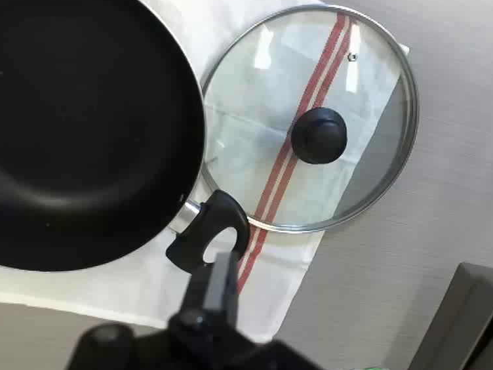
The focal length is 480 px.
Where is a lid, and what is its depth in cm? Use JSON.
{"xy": [309, 85], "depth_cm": 49.9}
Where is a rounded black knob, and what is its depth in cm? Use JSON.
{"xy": [318, 132], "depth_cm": 47.1}
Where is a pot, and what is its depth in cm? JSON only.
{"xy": [32, 126], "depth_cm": 45.4}
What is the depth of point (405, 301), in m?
0.64
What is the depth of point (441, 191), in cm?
58.7
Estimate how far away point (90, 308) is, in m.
0.53
